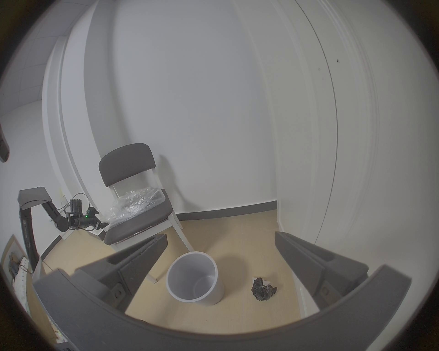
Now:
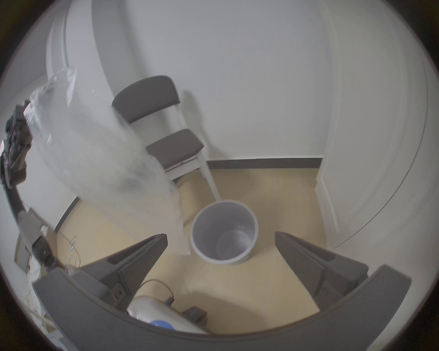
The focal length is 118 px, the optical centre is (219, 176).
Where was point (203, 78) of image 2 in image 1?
[174, 146]
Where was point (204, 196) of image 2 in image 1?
[180, 246]
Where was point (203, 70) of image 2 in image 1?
[173, 139]
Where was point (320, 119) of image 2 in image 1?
[273, 169]
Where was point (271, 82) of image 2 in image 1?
[227, 147]
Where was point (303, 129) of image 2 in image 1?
[259, 180]
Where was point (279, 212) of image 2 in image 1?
[247, 255]
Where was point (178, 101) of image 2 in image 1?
[154, 166]
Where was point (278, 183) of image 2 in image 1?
[245, 228]
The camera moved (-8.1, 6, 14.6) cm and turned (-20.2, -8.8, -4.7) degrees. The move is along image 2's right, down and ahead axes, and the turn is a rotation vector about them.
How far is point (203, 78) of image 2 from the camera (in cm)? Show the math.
Same point in image 1: (174, 146)
Lens distortion: too large to triangulate
Depth by eye ≈ 56.2 cm
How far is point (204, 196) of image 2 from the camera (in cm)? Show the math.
Same point in image 1: (180, 246)
Lens distortion: too large to triangulate
Depth by eye ≈ 81.7 cm
